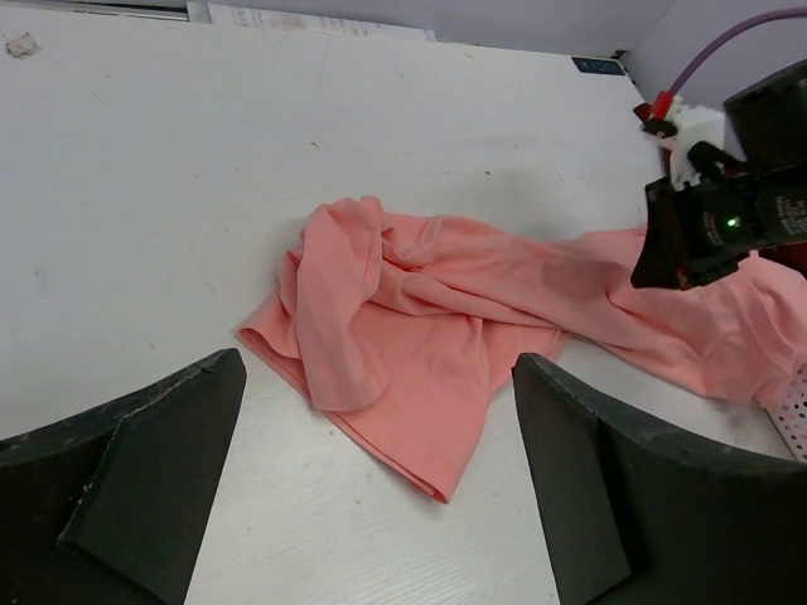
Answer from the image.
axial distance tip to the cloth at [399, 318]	19.0 centimetres
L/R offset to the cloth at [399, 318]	Right 0.8 centimetres
